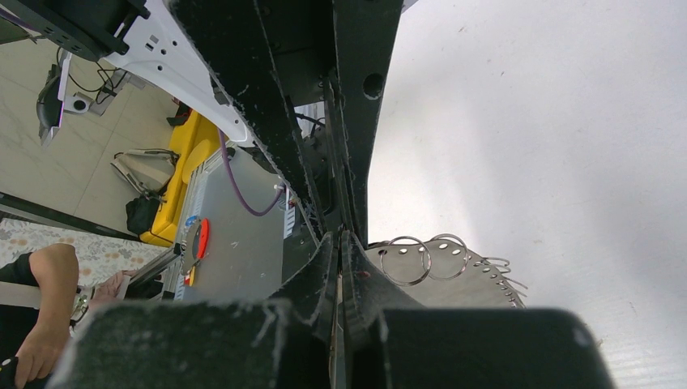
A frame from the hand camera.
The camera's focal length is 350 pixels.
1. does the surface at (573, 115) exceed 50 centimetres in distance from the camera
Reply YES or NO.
NO
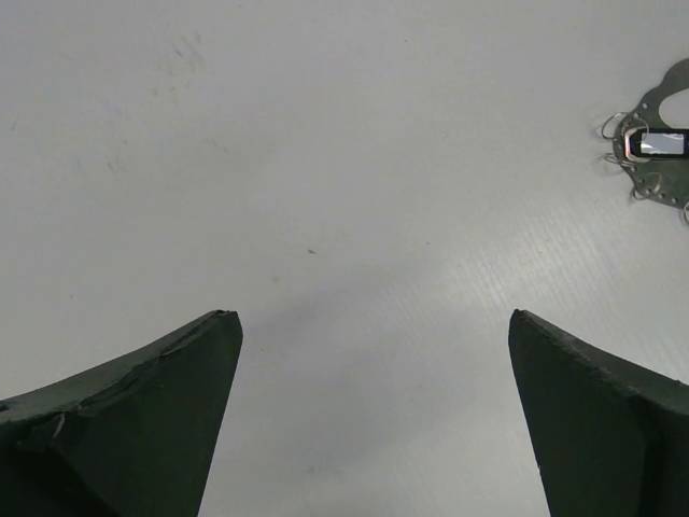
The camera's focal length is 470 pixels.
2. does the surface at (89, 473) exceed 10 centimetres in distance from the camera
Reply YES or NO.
NO
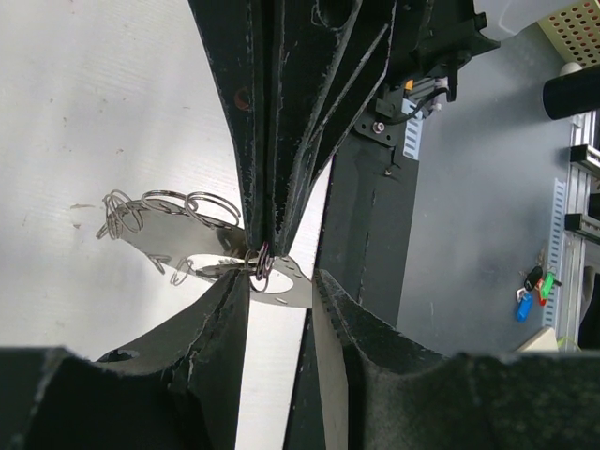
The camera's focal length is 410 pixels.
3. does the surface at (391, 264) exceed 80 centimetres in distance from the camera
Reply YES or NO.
NO
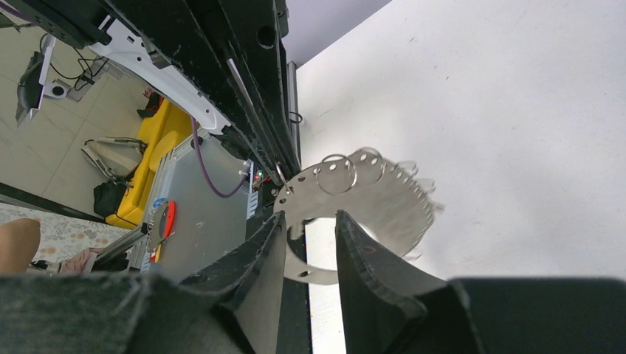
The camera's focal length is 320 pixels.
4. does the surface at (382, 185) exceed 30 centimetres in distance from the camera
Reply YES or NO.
NO
